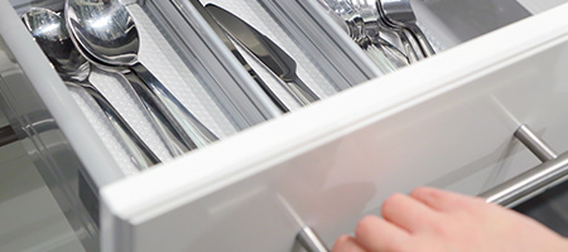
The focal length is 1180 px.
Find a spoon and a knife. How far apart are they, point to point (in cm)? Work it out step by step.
Spoon: pixel (80, 76), depth ≈ 95.3 cm
Knife: pixel (264, 52), depth ≈ 98.2 cm
Gap across the image ≈ 15.0 cm
Depth gap = 98.2 − 95.3 = 2.9 cm
Straight-line distance = √(gap across the image² + depth gap²) = √(15.0² + 2.9²) = 15.3 cm
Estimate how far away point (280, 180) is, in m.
0.757
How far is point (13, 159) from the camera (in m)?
1.232
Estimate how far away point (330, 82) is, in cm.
98.5
